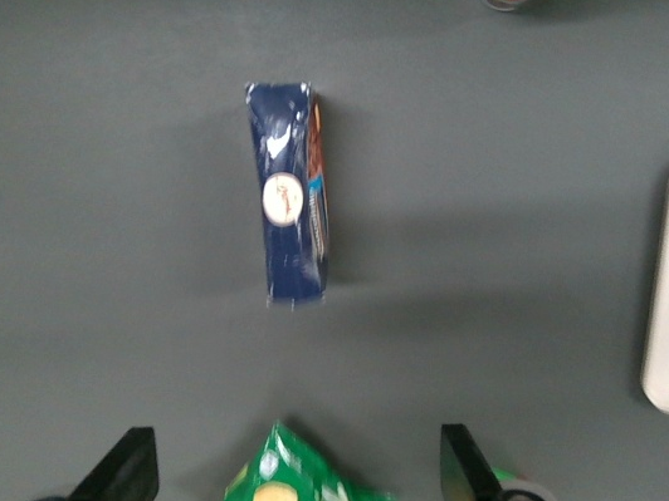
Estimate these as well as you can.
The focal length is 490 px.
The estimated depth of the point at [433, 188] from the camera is 15.5 inches.
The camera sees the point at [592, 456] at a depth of 18.1 inches.
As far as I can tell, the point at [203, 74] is 14.6 inches from the camera.
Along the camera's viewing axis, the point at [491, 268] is 16.3 inches out.
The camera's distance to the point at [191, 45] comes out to 14.4 inches.
